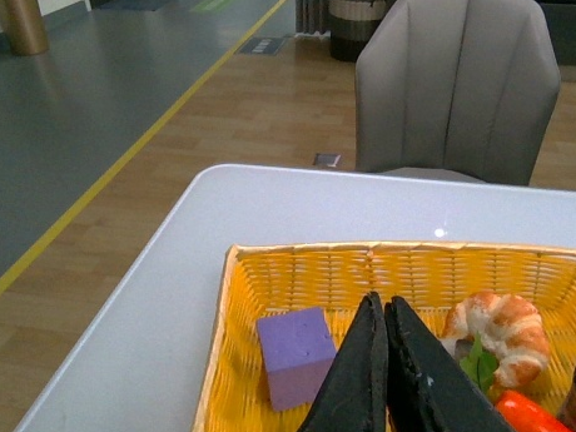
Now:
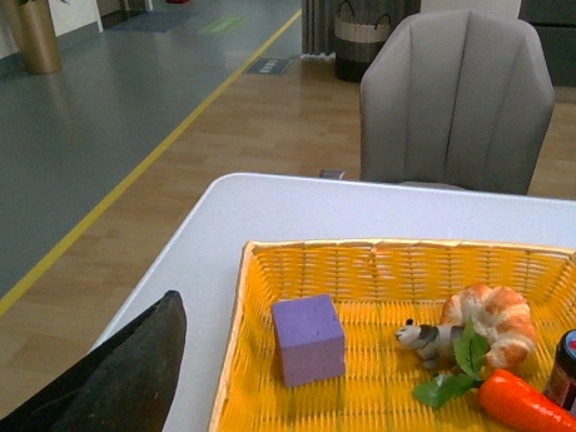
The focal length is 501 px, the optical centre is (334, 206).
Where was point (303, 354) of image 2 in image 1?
[292, 378]
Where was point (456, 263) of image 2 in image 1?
[460, 267]
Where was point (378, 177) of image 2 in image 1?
[375, 163]
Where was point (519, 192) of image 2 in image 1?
[523, 180]
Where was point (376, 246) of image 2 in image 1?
[372, 249]
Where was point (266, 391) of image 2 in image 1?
[251, 415]
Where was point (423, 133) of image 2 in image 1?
[422, 118]
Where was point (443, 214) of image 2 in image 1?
[445, 208]
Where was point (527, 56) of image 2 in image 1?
[532, 35]
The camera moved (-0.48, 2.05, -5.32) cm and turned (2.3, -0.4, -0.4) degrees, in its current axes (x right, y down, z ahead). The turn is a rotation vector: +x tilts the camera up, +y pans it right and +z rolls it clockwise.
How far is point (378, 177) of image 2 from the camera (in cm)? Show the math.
In image 1: (375, 163)
Lens distortion: small
Without the rotation = (375, 163) rotated by (-2.3, 0.4, 0.4) degrees = (379, 183)
Parallax in y = 183 - 177 = 6 px, too small to triangulate
Depth by eye ≈ 111.8 cm
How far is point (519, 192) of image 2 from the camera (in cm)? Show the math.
In image 1: (523, 180)
Lens distortion: small
Without the rotation = (523, 180) rotated by (-2.3, 0.4, 0.4) degrees = (527, 201)
Parallax in y = 201 - 192 = 9 px, too small to triangulate
Depth by eye ≈ 105.4 cm
